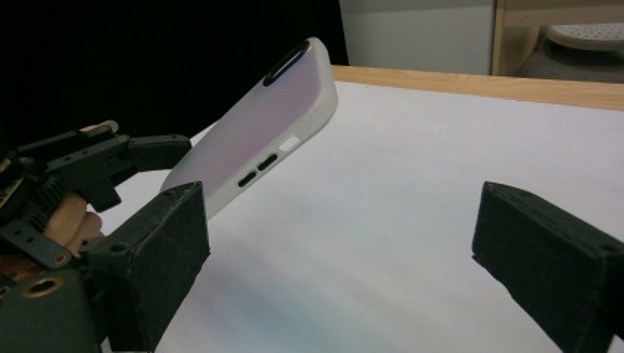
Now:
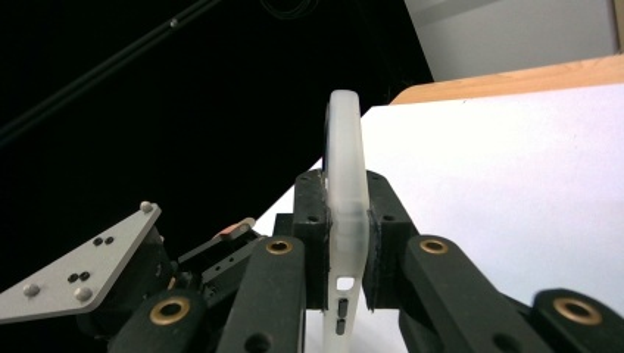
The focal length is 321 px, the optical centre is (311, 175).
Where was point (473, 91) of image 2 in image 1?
[376, 80]
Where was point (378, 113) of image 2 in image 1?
hidden
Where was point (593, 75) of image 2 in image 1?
[464, 87]
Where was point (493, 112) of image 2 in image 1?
[388, 100]
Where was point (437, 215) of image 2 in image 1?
[325, 180]
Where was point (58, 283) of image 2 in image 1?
out of view
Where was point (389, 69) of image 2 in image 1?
hidden
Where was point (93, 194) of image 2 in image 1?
out of view
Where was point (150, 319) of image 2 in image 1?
on the gripper
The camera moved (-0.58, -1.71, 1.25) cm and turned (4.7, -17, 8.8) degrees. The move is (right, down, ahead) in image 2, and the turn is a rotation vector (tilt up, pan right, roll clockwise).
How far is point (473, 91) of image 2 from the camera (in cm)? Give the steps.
In image 1: (376, 80)
Lens distortion: small
Without the rotation = (376, 80) rotated by (-4.7, 17, -8.8) degrees = (466, 83)
Parallax in y = 83 − 91 = -8 px, too small to triangulate
Estimated depth ≈ 49.8 cm
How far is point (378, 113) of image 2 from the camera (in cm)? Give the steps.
In image 1: hidden, so can't triangulate
Estimated depth ≈ 58.1 cm
